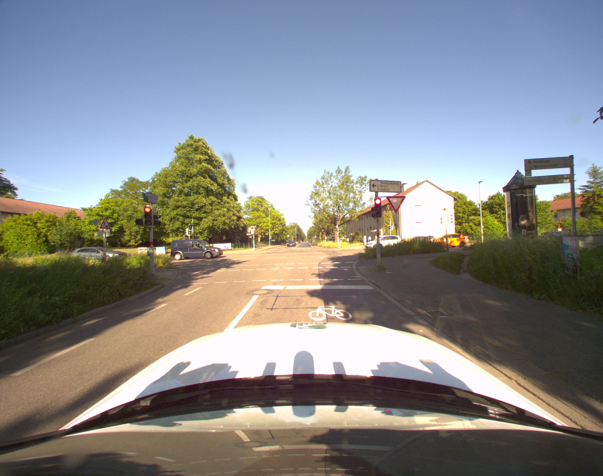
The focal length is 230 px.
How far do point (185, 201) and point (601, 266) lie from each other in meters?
33.0

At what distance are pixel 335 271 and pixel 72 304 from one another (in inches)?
319

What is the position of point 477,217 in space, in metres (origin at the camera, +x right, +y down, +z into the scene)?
(25.73, -2.89, 33.81)

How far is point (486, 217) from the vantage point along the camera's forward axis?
109 feet

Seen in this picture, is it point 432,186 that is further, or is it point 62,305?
point 432,186

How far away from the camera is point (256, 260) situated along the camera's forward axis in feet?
54.7

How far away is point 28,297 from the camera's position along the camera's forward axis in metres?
4.48

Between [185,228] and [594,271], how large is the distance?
33.7 metres

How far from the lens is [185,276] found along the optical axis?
10313 mm

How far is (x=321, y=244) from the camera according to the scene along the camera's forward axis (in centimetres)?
3887

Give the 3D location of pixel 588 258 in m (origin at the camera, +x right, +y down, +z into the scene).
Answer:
(5.97, 0.45, 4.76)

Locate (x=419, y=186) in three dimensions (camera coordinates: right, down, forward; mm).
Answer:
(18634, -8045, 36866)

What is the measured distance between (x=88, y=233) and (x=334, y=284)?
47253 mm

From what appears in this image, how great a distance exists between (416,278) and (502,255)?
2.38 metres

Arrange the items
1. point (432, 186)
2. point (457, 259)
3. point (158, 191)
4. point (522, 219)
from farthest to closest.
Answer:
1. point (432, 186)
2. point (158, 191)
3. point (522, 219)
4. point (457, 259)

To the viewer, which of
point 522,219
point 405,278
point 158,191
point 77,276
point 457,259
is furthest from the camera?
point 158,191

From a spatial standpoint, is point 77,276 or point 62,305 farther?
point 77,276

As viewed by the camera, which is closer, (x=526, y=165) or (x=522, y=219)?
(x=526, y=165)

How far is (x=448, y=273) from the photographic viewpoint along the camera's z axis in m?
7.97

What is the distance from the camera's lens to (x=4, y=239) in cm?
2966

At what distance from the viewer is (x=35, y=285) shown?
5025 millimetres

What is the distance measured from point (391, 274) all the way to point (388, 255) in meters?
6.00

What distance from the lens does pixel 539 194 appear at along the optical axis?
102ft
